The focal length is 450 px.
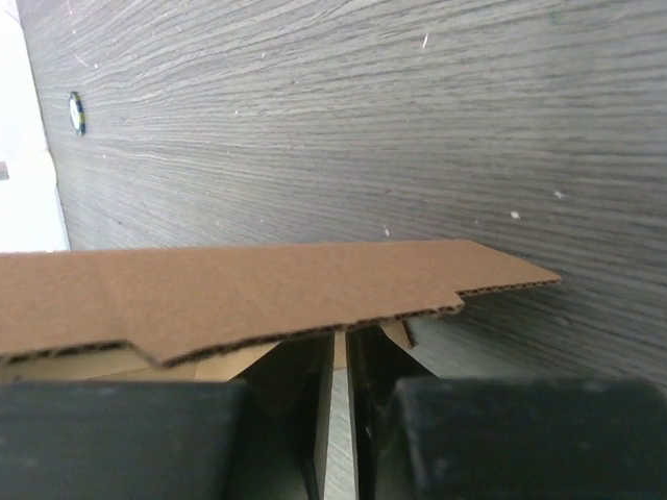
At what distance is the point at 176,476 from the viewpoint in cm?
3.1

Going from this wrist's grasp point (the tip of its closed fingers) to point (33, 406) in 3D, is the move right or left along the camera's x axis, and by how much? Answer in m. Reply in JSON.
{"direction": "left", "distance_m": 0.024}

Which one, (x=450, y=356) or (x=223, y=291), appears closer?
(x=223, y=291)

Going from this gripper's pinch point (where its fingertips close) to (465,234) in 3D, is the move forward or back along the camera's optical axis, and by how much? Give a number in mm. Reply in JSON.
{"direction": "back", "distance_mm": 29}

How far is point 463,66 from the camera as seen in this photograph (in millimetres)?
110

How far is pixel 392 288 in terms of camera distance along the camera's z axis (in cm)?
7.8

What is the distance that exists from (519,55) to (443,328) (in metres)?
0.076

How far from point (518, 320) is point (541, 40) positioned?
0.066 meters

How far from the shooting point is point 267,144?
18.7 centimetres

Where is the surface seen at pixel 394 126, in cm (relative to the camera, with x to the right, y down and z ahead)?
(1.8, -3.6, 13.2)

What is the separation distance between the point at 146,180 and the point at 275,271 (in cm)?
27.0

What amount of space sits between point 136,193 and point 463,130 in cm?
29.0

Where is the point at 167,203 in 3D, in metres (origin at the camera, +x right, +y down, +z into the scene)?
(-0.107, -0.030, 0.293)

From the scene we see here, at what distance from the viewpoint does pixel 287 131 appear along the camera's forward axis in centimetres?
17.4

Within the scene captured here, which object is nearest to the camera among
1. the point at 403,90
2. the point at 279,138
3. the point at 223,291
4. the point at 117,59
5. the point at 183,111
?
the point at 223,291

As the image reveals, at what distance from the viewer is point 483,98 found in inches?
4.26

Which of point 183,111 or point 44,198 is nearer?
point 183,111

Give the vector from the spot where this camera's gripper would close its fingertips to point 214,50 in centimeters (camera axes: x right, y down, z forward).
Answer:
(-5.5, -10.9, 5.5)

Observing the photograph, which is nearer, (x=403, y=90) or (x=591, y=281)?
(x=591, y=281)

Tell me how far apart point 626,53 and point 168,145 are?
0.244m

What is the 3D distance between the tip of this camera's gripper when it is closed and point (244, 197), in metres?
0.087

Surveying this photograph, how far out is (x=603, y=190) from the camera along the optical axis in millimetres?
91

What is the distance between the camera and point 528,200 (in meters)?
0.104

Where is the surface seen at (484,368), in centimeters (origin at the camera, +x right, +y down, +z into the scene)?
(4.2, 3.3, 12.5)

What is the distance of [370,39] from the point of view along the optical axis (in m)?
0.132

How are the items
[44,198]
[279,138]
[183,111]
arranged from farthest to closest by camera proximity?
[44,198] > [183,111] > [279,138]
